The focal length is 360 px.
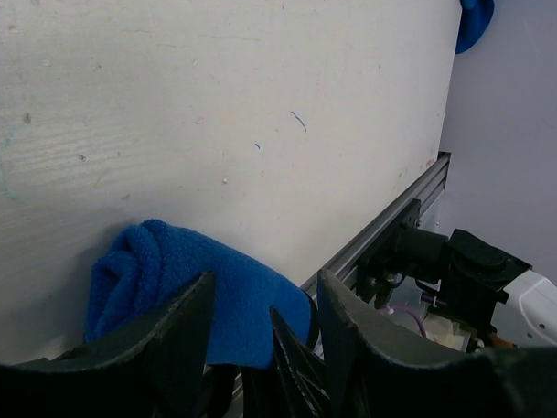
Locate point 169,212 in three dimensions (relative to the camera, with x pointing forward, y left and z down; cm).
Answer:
(16.6, 5.0, 0.2)

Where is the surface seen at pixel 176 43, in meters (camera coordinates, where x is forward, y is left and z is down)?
(0.149, 0.042, -0.068)

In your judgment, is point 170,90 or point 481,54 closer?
point 170,90

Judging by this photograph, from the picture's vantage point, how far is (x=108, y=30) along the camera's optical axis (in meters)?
0.13

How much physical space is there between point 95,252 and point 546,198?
0.70 meters

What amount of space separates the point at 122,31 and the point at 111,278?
0.298 ft

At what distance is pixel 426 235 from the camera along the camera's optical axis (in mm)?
432

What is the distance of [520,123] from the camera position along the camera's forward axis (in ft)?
1.89

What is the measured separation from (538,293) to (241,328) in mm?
319

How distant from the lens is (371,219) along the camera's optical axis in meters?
0.40

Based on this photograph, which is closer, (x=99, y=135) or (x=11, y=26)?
(x=11, y=26)

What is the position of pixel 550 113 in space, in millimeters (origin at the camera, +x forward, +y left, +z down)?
(549, -428, -150)

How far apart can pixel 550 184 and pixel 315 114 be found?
543 mm

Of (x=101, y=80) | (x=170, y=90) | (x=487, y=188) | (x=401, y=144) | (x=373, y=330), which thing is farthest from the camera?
(x=487, y=188)

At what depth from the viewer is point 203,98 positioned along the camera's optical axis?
167 mm

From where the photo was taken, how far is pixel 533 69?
54.2cm

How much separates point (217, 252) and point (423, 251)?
331mm

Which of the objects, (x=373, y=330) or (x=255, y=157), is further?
(x=255, y=157)

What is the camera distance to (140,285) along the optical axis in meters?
0.13

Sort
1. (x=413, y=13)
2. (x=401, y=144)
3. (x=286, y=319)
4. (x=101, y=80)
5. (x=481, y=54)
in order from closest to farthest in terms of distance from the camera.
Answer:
(x=101, y=80), (x=286, y=319), (x=413, y=13), (x=401, y=144), (x=481, y=54)

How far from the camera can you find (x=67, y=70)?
0.12m

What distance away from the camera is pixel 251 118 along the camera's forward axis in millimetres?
197
